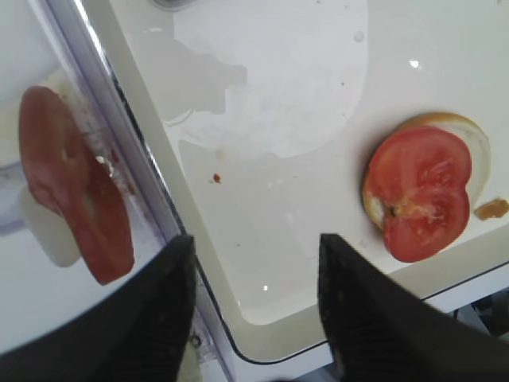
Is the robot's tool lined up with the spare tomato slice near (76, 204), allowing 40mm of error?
no
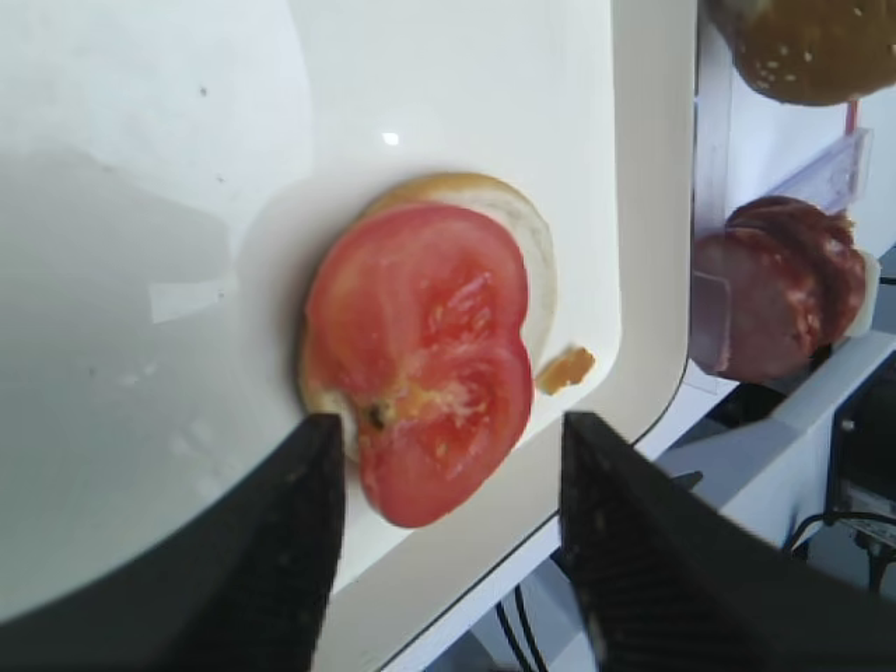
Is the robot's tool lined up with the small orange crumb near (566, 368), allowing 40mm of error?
no
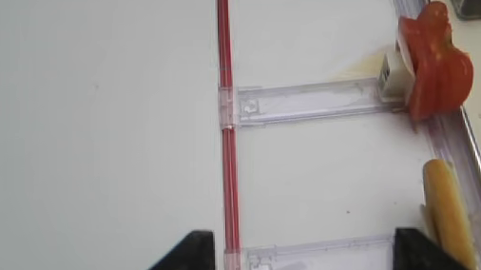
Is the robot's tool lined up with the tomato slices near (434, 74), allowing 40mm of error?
no
